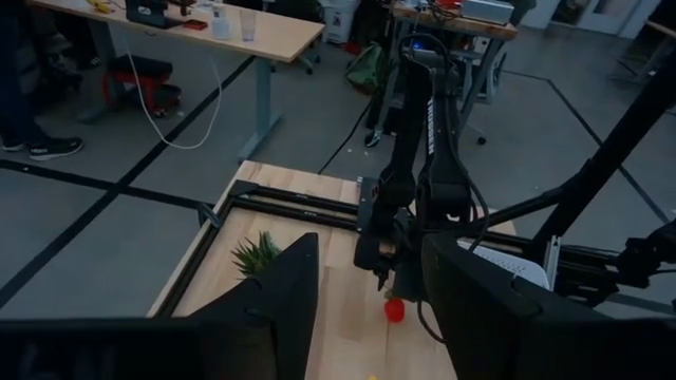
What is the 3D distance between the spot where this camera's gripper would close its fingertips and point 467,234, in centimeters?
44.0

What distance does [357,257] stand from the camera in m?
0.607

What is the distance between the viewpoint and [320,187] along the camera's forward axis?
0.932m

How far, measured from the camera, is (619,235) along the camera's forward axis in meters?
2.237

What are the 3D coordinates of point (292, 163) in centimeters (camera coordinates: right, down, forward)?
(-35.2, -22.1, 248.8)

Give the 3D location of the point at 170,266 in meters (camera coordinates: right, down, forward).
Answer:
(-0.835, 0.359, 1.670)

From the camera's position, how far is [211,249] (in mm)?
727

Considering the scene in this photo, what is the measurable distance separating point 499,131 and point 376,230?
109.47 inches

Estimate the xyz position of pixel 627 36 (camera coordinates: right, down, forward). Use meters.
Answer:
(4.604, -2.520, 5.425)

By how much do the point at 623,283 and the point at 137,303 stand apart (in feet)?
5.712

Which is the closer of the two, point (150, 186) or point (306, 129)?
point (150, 186)

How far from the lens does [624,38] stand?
549.7 cm

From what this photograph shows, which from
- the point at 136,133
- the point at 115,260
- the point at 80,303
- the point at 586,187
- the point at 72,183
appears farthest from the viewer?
the point at 136,133

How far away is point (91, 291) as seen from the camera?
1510mm

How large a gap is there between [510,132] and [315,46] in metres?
2.693

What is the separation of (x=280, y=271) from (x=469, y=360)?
4.7 cm

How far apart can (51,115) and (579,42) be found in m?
7.052

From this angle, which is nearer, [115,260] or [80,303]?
[80,303]

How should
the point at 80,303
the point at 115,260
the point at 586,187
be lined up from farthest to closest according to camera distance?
the point at 115,260 → the point at 80,303 → the point at 586,187

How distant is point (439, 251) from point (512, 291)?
25 millimetres

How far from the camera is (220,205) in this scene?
2.657 ft

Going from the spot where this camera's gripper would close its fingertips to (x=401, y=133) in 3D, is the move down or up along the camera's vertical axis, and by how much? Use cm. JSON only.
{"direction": "up", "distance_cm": 13.6}

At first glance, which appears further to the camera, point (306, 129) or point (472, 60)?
point (306, 129)

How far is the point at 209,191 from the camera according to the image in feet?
6.965

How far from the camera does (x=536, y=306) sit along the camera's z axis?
6.1 centimetres

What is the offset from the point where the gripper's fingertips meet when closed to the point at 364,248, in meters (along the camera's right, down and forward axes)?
(0.033, 0.080, 0.504)

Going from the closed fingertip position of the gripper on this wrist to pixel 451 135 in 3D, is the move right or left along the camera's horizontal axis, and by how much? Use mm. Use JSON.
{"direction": "right", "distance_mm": 158}
